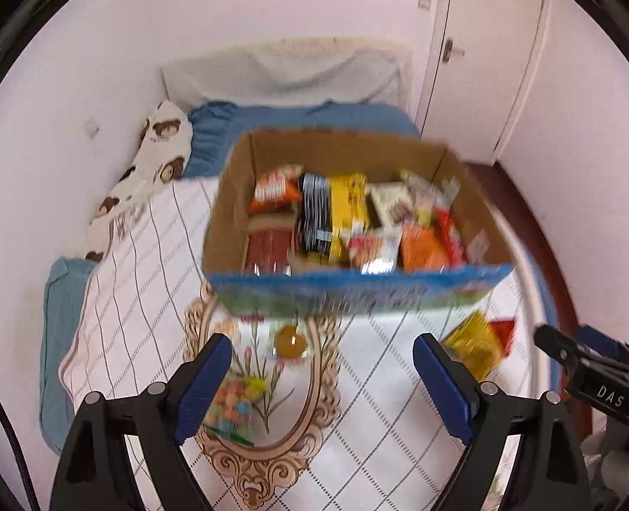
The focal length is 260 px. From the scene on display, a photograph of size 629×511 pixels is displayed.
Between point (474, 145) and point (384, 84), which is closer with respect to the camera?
point (384, 84)

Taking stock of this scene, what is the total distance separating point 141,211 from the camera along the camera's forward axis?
408mm

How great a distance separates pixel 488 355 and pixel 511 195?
2.065m

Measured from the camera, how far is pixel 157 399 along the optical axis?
0.199 ft

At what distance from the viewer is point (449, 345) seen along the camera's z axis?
0.258 metres

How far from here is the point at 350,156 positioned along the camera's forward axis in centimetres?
37.6

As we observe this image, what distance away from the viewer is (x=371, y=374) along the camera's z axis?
265 mm

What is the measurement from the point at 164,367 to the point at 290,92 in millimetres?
1504

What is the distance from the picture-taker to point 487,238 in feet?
0.904

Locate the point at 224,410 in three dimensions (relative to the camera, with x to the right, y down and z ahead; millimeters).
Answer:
(-104, 176, 238)

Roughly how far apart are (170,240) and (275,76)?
131.0 centimetres

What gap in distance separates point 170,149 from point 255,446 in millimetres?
1238

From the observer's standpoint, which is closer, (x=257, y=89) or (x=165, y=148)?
(x=165, y=148)

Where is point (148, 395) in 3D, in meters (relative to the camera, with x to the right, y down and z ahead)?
(-0.055, 0.045, 0.062)

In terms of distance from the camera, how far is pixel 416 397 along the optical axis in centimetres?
24.2

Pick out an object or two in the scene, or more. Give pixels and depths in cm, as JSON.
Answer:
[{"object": "candy bag", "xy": [232, 405], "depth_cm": 24.2}, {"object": "red packet", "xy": [503, 328], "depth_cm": 25.7}, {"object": "bed", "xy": [124, 248], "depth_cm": 37.5}, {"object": "orange sweet", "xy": [291, 341], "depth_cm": 28.0}, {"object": "yellow packet", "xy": [475, 348], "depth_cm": 24.2}]

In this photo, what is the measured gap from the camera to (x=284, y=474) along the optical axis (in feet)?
0.704
